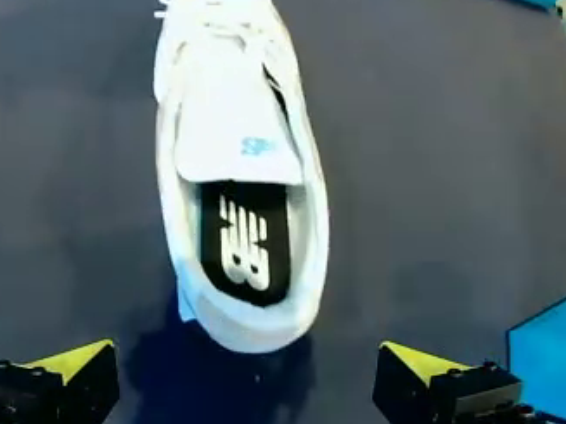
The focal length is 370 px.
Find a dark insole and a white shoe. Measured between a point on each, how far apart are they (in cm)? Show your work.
Dark insole: at (244, 215), depth ≈ 23.0 cm
White shoe: at (241, 175), depth ≈ 17.5 cm
Offset across the image ≈ 1.9 cm
Depth offset = 23.0 − 17.5 = 5.5 cm
Straight-line distance = √(offset across the image² + depth offset²) = √(1.9² + 5.5²) = 5.8 cm
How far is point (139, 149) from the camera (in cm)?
27.2
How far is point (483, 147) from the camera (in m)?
0.302
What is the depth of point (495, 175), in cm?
29.9
